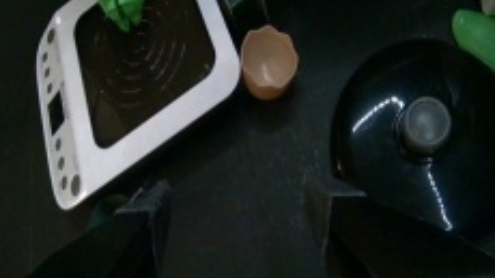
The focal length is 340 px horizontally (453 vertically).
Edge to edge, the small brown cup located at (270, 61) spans 4.2 cm.
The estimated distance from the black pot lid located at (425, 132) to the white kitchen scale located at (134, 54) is 22.1 cm.
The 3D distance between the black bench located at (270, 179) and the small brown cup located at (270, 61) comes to 6.9 cm.
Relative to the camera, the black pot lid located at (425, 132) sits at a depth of 20.6 cm.
